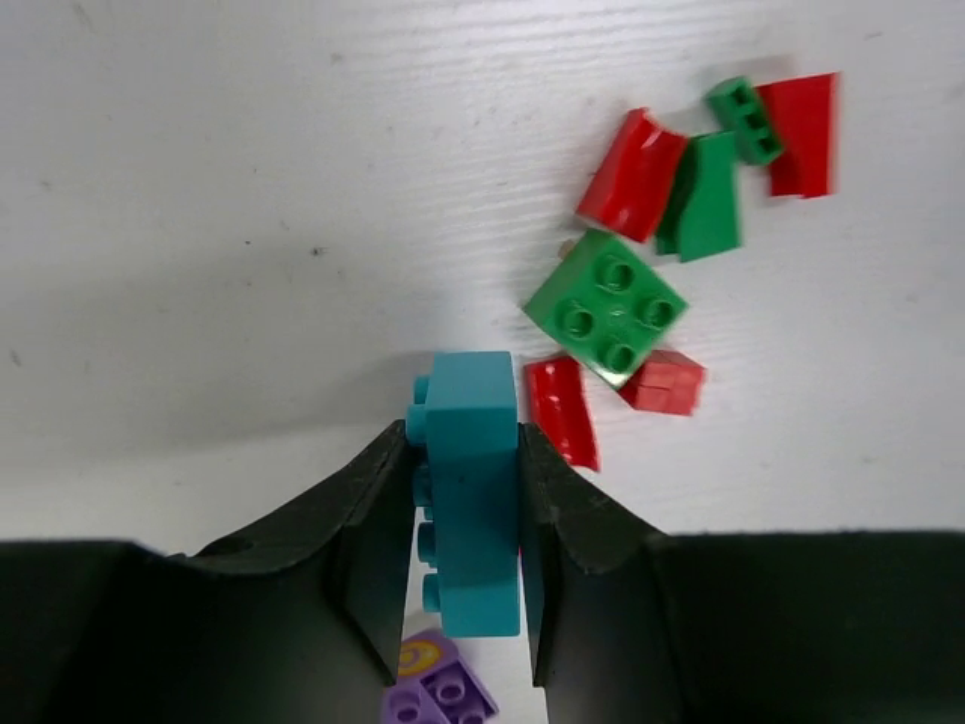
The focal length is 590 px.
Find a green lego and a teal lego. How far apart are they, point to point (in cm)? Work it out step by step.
Green lego: at (605, 305), depth ≈ 15.9 cm
Teal lego: at (463, 415), depth ≈ 12.2 cm
Gap in the image plane ≈ 4.5 cm
Depth gap = 15.9 − 12.2 = 3.7 cm
Straight-line distance = √(gap in the image plane² + depth gap²) = √(4.5² + 3.7²) = 5.8 cm
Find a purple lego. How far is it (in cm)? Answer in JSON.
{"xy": [438, 690], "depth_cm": 19.3}
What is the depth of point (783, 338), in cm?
19.4
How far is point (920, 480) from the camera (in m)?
0.225
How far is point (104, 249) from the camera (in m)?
0.150
